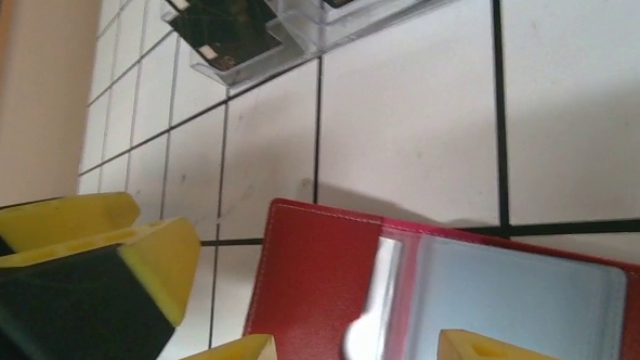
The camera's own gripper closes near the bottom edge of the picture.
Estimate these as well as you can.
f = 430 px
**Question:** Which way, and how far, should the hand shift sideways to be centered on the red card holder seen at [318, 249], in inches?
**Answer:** Left: 0.6 inches

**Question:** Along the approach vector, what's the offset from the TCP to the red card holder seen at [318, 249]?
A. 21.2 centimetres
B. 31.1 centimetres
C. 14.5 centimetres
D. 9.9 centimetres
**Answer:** D.

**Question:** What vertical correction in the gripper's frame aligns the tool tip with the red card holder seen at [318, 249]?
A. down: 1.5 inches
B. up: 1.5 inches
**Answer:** A.

